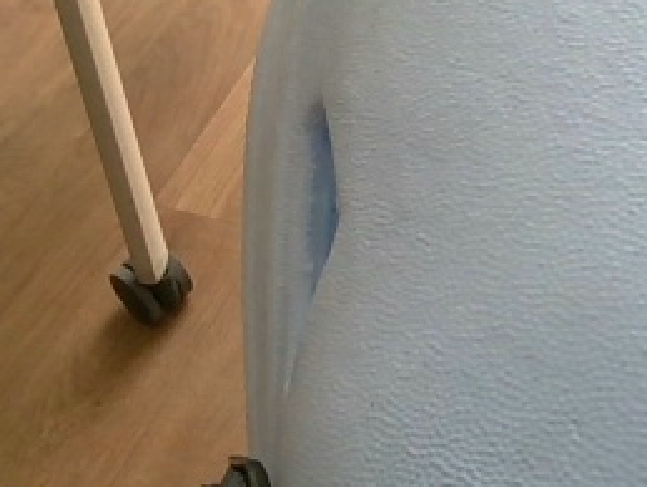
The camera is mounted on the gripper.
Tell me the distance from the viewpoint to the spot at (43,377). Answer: 694 mm
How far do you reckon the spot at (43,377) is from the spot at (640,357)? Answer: 673 mm
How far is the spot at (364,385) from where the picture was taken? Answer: 72 mm
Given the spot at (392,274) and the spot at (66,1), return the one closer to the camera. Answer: the spot at (392,274)
